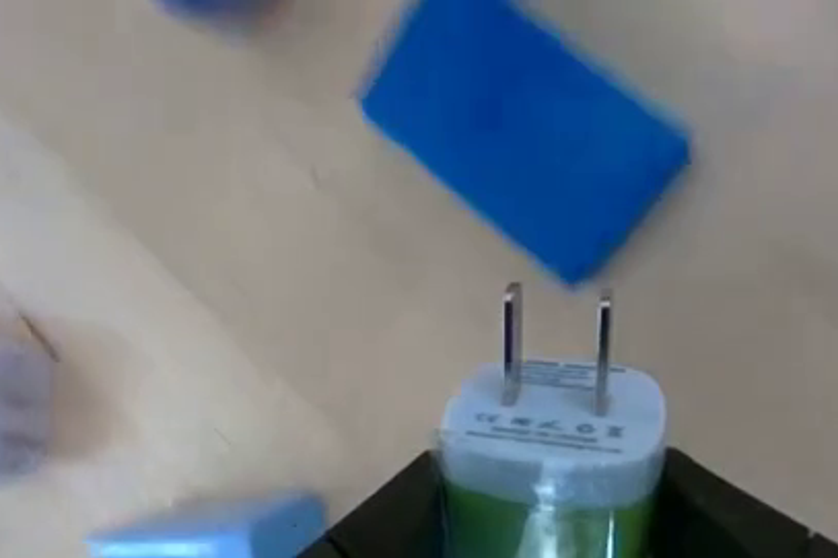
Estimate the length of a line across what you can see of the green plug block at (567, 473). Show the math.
True size: about 2.9 cm
Edge pixels: (440, 458), (655, 485)
Size in the image = sqrt((655 - 440)^2 + (485 - 458)^2) = 217 px
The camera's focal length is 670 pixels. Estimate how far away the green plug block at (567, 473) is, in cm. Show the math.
Distance from the camera = focal length * true size / size in the image = 670 * 2.9 / 217 = 9.0 cm
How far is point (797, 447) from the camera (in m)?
0.13
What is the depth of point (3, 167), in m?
0.21
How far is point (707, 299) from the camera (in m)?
0.14
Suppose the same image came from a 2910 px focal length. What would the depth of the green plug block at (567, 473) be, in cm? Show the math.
Distance from the camera = focal length * true size / size in the image = 2910 * 2.9 / 217 = 38.9 cm
